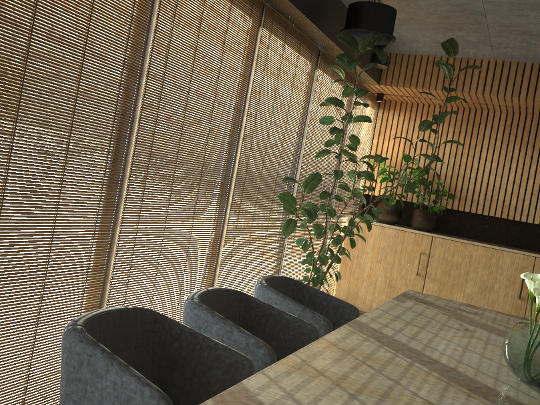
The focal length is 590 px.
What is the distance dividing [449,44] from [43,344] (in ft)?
15.1

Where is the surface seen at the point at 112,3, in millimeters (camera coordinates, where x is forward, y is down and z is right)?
(3244, -1113, -882)

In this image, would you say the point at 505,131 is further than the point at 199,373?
Yes

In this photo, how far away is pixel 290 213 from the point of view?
6.17m

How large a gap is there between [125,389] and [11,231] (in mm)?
1239

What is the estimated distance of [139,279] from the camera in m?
3.98

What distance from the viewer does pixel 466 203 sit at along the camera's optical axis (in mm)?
8362

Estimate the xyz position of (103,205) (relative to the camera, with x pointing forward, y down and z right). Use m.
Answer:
(3.64, 0.02, -1.04)

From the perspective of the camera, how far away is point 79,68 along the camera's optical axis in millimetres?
3107

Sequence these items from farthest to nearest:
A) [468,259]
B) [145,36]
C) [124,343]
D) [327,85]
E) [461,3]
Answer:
[468,259], [327,85], [461,3], [145,36], [124,343]

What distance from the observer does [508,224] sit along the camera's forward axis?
8.34m

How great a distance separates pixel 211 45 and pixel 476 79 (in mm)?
4210

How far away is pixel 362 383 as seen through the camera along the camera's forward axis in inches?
87.6

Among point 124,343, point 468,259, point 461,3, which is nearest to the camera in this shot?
point 124,343

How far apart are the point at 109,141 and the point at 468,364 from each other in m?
2.26

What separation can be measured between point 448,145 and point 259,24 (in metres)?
4.43

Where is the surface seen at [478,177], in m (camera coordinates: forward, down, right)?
(8.31, -0.34, 2.88)

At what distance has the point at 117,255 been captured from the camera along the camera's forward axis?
371 cm

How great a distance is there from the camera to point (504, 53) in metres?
6.86

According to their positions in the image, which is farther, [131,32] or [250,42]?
[250,42]

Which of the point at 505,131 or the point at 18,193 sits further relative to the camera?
the point at 505,131

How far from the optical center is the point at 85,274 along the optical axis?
347cm

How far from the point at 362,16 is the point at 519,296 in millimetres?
4174
